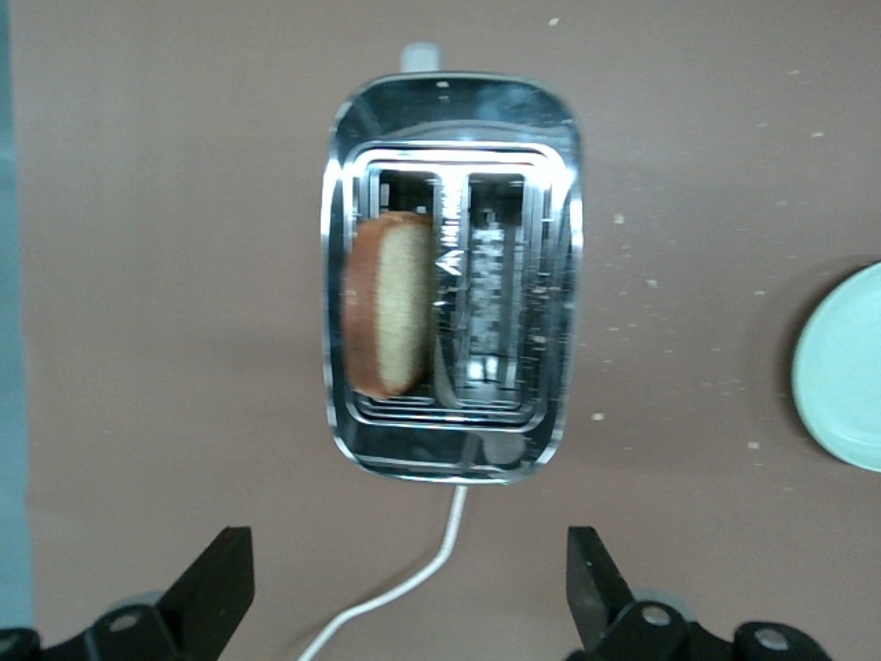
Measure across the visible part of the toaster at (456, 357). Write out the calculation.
Physical size ≈ 14.8 cm
Opposite edges: (323, 351), (567, 362)
Size in pixels = √((567 − 323)² + (362 − 351)²) = 244 px
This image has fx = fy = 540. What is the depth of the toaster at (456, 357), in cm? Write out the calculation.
Depth = focal length × physical size / size in pixels = 540 × 14.8 / 244 = 32.8 cm
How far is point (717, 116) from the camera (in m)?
0.458
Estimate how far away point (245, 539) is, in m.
0.147
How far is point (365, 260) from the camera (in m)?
0.270
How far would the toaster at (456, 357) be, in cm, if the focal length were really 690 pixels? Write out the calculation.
Depth = focal length × physical size / size in pixels = 690 × 14.8 / 244 = 41.9 cm
